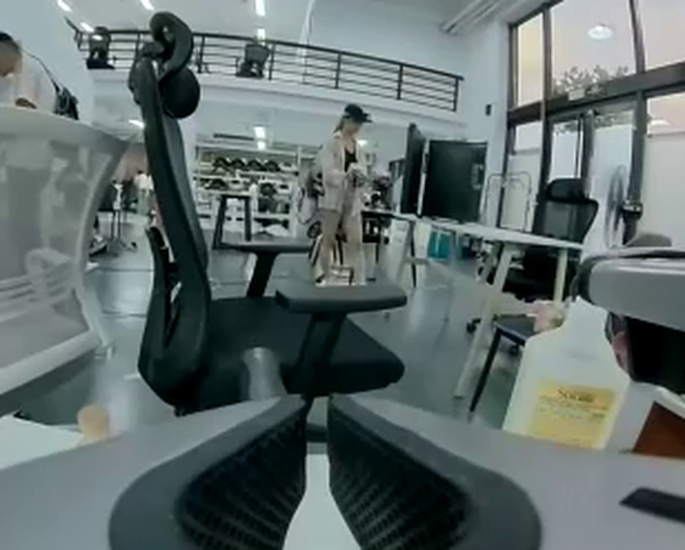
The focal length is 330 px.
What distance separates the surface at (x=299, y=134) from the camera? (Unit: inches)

219.2 in

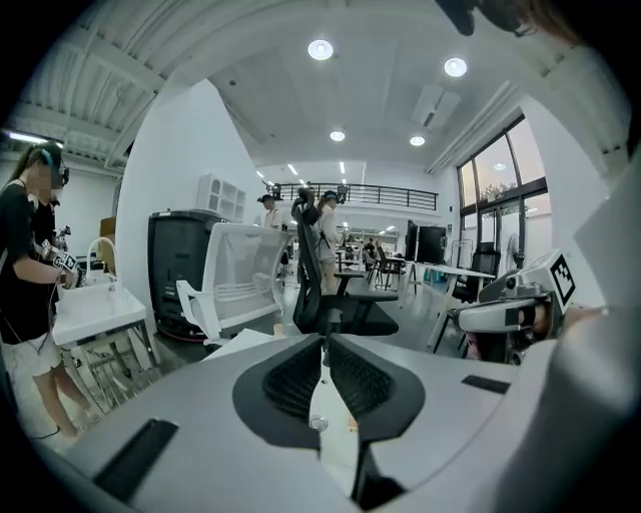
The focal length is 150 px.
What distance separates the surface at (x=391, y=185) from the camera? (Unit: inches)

215.3 in

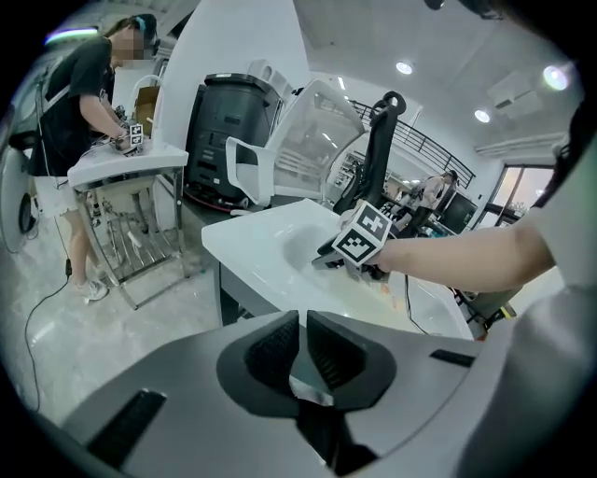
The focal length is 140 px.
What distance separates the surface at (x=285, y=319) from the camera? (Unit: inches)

3.5 in

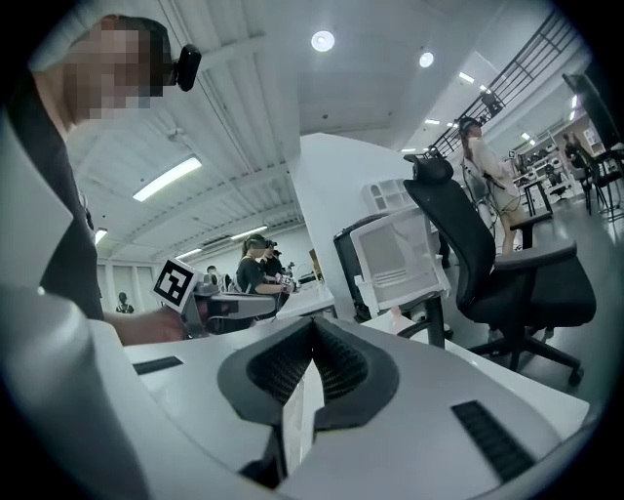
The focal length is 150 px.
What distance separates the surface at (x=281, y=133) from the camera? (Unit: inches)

66.7 in

